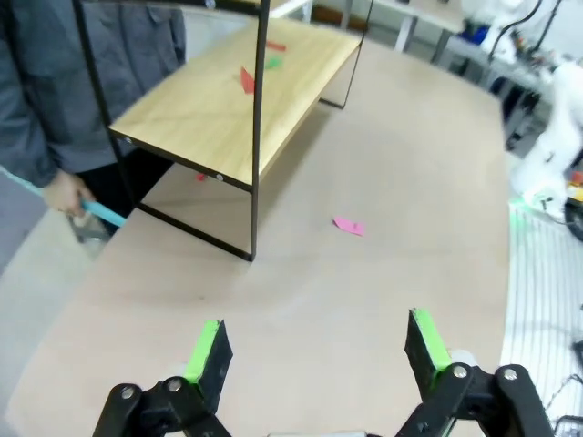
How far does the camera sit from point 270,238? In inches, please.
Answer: 18.5 inches
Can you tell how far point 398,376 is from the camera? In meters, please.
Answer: 0.379 meters
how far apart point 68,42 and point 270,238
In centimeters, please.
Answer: 44.1 centimeters
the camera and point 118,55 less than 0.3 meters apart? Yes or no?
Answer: no
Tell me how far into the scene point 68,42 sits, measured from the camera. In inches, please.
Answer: 14.2 inches
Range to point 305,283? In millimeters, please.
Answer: 438 millimeters
